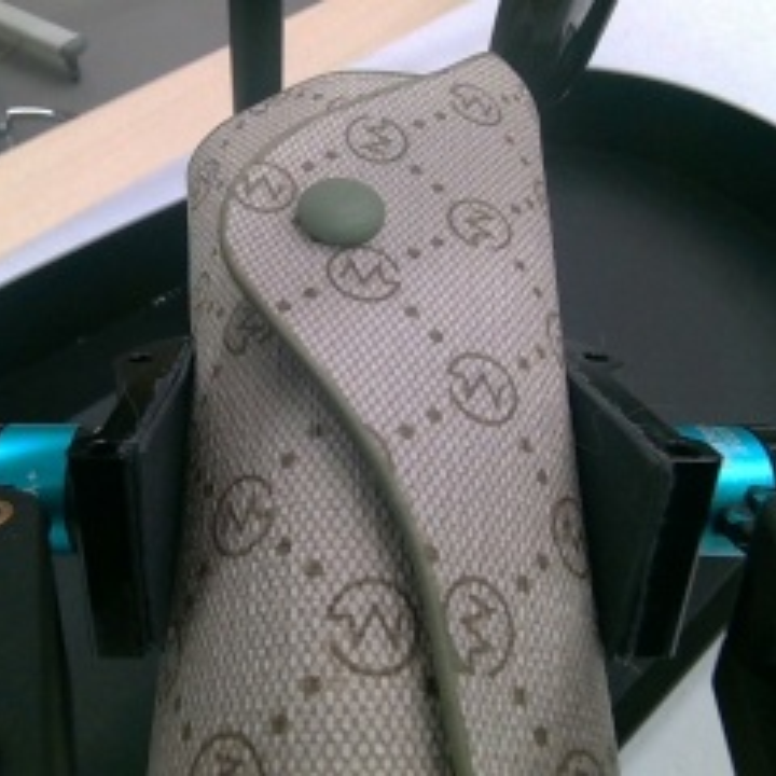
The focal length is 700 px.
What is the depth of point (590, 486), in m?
0.088
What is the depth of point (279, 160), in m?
0.100
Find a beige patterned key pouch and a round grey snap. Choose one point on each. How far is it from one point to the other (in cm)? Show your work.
Beige patterned key pouch: at (386, 651), depth ~ 7.4 cm
Round grey snap: at (341, 211), depth ~ 9.3 cm
Gap in the image plane ~ 5.1 cm
Depth gap = 9.3 - 7.4 = 1.9 cm
Straight-line distance = sqrt(gap in the image plane**2 + depth gap**2) = sqrt(5.1**2 + 1.9**2) = 5.4 cm
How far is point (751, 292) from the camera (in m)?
0.211
